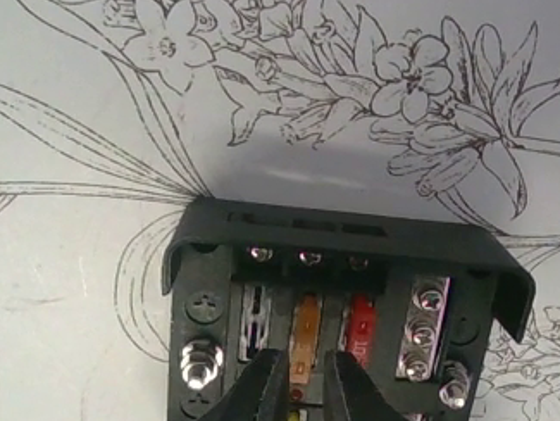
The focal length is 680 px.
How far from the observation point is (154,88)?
17.7 cm

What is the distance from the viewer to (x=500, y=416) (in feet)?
0.679

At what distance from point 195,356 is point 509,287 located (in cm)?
8.1

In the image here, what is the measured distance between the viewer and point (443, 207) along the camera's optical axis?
186 millimetres

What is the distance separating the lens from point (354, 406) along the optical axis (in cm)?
10.4

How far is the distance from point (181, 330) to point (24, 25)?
8.3 cm

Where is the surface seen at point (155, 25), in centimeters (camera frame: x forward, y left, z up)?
(17.2, 3.0, 4.5)

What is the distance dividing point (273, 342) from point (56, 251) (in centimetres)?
6.7

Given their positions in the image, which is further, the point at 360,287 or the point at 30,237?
the point at 30,237

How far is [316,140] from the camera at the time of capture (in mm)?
181

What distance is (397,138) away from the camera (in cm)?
18.1

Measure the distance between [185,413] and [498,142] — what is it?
0.110 metres

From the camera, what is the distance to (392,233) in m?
0.173

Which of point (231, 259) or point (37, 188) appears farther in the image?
point (37, 188)

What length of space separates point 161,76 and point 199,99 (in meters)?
0.011

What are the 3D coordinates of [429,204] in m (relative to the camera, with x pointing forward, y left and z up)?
(0.186, -0.041, 0.001)

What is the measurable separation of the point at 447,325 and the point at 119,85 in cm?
10.2

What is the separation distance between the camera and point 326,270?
167mm

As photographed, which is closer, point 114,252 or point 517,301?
point 517,301

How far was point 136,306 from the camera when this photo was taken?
194 mm

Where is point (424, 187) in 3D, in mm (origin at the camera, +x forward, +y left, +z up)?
(185, -40, 6)
